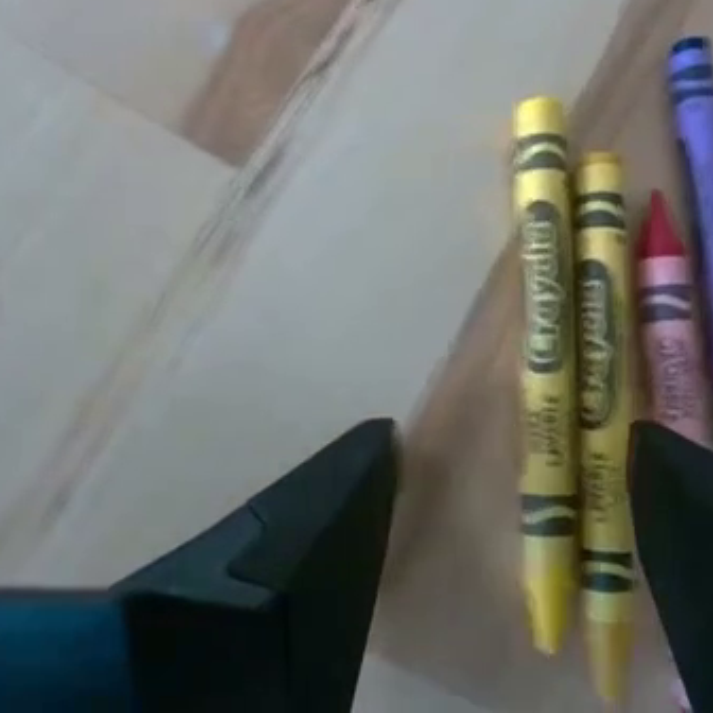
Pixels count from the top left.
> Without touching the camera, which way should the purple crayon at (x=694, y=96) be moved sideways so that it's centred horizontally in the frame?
Left
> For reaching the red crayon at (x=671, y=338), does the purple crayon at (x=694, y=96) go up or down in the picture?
Down
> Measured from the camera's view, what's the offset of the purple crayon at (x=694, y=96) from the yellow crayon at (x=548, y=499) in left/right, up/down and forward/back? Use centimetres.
Right 3.1 cm, then up 7.1 cm, then forward 2.2 cm
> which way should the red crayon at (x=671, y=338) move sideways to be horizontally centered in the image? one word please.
Left
